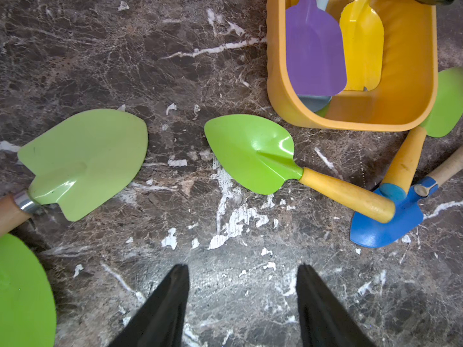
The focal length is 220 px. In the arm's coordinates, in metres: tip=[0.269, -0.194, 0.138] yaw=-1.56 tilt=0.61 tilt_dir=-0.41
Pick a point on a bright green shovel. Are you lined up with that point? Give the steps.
Bright green shovel: at (83, 159)
Where the gripper would land if lowered vertically: (207, 218)
Gap right in the picture ≈ -0.109 m
Gap up in the picture ≈ 0.054 m
Picture right, in the arm's axes = (cos(yaw), sin(yaw)) = (cos(-1.56), sin(-1.56)) = (0.011, -1.000)
Picture up, in the arm's axes = (-sin(yaw), cos(yaw)) = (1.000, 0.011)
Move = gap right × picture right + gap up × picture up = -0.109 × (0.011, -1.000) + 0.054 × (1.000, 0.011) = (0.053, 0.110) m
New position = tip + move = (0.269, -0.194) + (0.053, 0.110) = (0.322, -0.084) m
Length of the move = √(0.053² + 0.110²) = 0.122 m
Lined up (within 0.02 m)? 0.122 ≥ 0.02, so no
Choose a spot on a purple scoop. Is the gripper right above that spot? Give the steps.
Purple scoop: at (314, 38)
Where the gripper would land if lowered vertically: (207, 218)
Gap right in the picture ≈ 0.097 m
Gap up in the picture ≈ 0.165 m
Picture right, in the arm's axes = (cos(yaw), sin(yaw)) = (cos(-1.56), sin(-1.56)) = (0.011, -1.000)
Picture up, in the arm's axes = (-sin(yaw), cos(yaw)) = (1.000, 0.011)
Move = gap right × picture right + gap up × picture up = 0.097 × (0.011, -1.000) + 0.165 × (1.000, 0.011) = (0.166, -0.095) m
New position = tip + move = (0.269, -0.194) + (0.166, -0.095) = (0.435, -0.289) m
Length of the move = √(0.166² + (-0.095)²) = 0.191 m
Lined up (within 0.02 m)? 0.191 ≥ 0.02, so no
